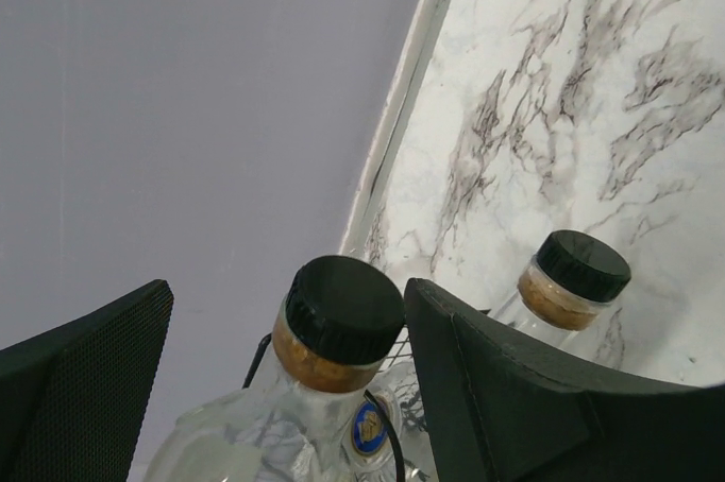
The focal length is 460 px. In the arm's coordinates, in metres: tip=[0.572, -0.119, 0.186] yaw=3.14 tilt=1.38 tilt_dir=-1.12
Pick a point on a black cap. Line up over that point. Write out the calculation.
Black cap: pixel (346, 310)
Where the gripper would land: (603, 300)
Offset right in the image ~ 0.043 m (measured in the arm's xy plane; from this camera angle, the point appears left of the landing spot)
Offset up in the image ~ -0.008 m
Image right, in the arm's axes = (cos(yaw), sin(yaw)) = (cos(3.14), sin(3.14)) = (-1.000, 0.002)
Image up, in the arm's axes = (-sin(yaw), cos(yaw)) = (-0.002, -1.000)
Move = offset right * image right + offset up * image up = 0.043 * (-1.000, 0.002) + (-0.008) * (-0.002, -1.000) = (-0.043, 0.008) m
Goal = tip + move = (0.572, -0.119) + (-0.043, 0.008) = (0.529, -0.111) m
Distance to move = sqrt((-0.043)**2 + 0.008**2) = 0.044 m
Lined up before the move (within 0.02 m)? 0.044 >= 0.02, so no
